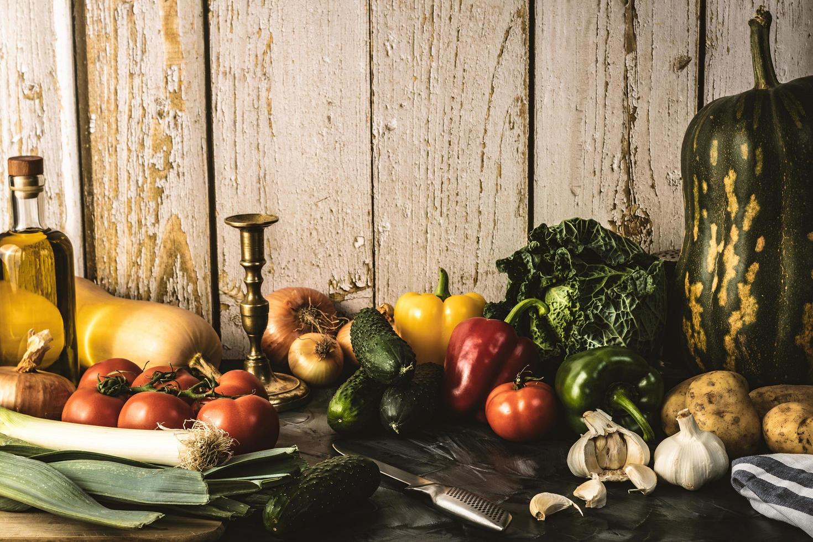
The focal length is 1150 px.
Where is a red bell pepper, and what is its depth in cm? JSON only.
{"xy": [485, 359], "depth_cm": 110.7}
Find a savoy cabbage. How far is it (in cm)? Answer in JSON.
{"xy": [585, 290], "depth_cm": 114.2}
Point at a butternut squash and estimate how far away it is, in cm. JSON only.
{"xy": [139, 331], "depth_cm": 118.5}
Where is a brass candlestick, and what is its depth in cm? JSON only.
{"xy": [259, 313], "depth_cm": 115.8}
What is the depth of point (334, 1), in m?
1.235
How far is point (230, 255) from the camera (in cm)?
129.1
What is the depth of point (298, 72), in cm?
125.2
